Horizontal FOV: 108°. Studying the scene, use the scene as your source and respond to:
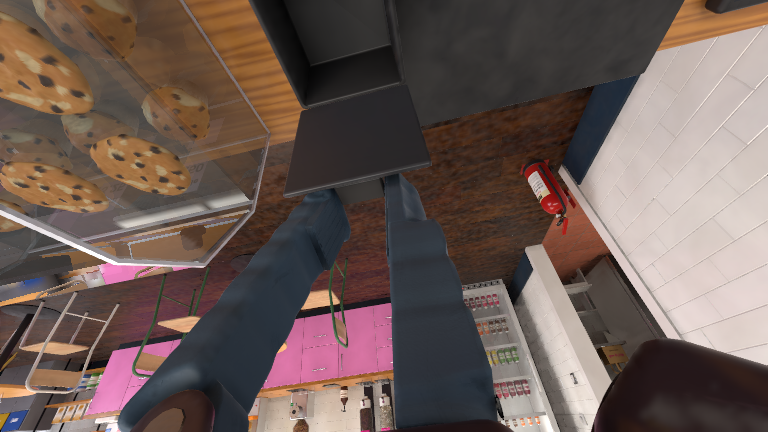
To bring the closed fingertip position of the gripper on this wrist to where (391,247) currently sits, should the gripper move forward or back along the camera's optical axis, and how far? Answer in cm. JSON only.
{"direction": "back", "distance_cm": 8.7}

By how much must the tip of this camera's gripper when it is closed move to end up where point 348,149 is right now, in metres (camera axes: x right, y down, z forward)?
(-0.026, -0.028, -0.012)

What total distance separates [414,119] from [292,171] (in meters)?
0.087

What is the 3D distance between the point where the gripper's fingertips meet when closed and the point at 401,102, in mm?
70

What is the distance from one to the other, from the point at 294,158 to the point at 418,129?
0.084 m

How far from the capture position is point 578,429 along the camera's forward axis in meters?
2.640

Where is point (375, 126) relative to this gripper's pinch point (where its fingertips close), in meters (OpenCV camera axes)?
(-0.009, -0.046, -0.001)

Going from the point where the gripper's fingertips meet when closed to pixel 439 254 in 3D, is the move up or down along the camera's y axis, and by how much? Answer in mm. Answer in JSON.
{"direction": "down", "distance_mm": 28}

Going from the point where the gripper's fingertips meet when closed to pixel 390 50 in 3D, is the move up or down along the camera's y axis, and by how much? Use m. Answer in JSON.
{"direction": "up", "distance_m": 0.138}

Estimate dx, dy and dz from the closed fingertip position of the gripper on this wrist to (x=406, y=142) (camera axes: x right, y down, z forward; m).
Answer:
(0.011, -0.031, -0.020)

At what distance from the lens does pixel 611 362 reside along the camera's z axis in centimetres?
309.9

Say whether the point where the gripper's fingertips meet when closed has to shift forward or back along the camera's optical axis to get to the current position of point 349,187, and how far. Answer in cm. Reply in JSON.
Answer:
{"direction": "back", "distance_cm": 2.4}

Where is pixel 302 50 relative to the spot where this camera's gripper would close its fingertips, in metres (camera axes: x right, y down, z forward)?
(-0.079, -0.139, 0.067)

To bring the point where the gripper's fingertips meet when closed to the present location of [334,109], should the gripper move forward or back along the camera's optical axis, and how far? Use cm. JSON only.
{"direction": "forward", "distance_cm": 2.7}

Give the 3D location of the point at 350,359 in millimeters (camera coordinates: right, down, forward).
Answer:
(-397, 1699, 3327)

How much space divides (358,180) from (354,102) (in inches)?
3.54

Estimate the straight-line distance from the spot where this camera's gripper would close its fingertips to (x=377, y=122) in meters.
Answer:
0.051

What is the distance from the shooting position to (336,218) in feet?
0.571

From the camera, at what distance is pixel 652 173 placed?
50.65 inches

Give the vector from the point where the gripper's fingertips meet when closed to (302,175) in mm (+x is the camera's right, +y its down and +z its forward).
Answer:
(-54, -10, -19)
